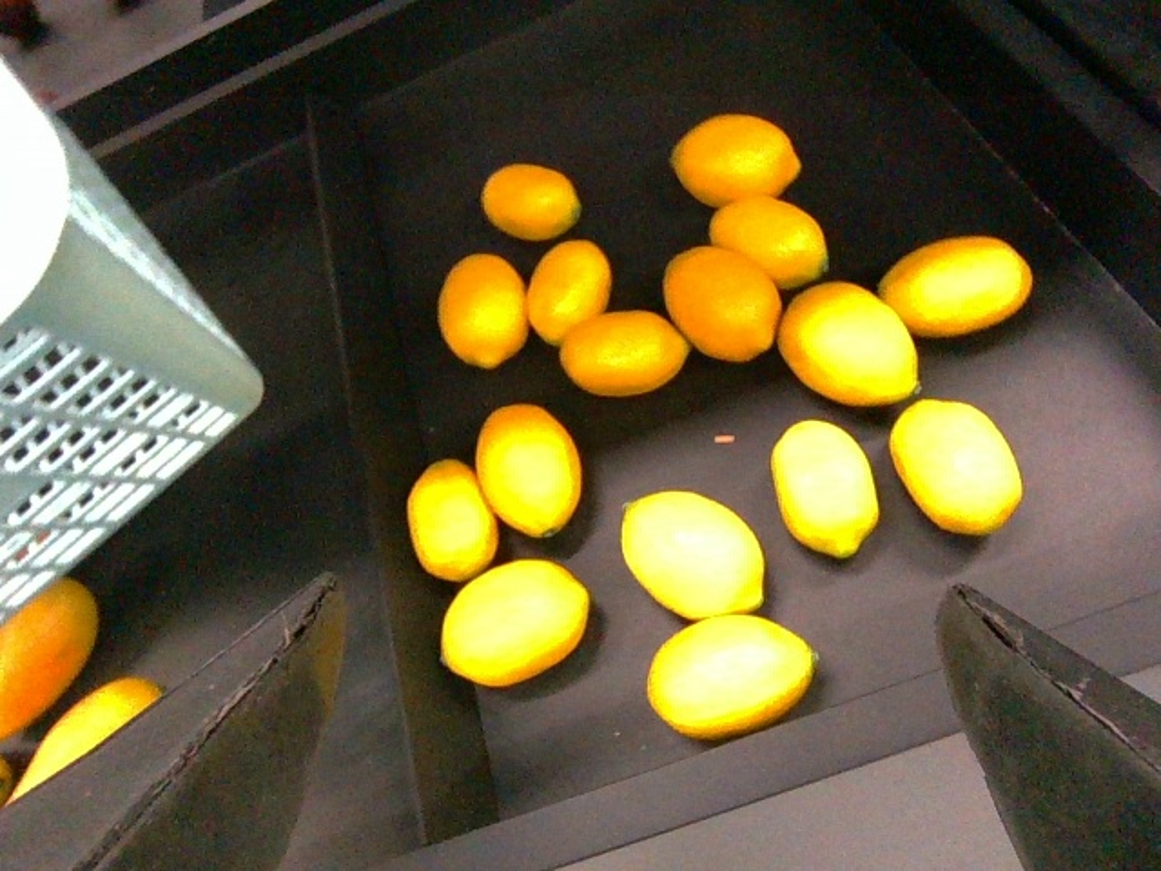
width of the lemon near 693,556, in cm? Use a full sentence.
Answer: For the lemon near 693,556, the width is 7.8cm.
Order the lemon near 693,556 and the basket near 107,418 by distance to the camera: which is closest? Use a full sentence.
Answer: Weighing the lemon near 693,556 against the basket near 107,418 for camera distance, the nearer is the basket.
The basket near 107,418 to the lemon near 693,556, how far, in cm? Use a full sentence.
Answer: Between the basket near 107,418 and the lemon near 693,556, the distance is 28.0cm.
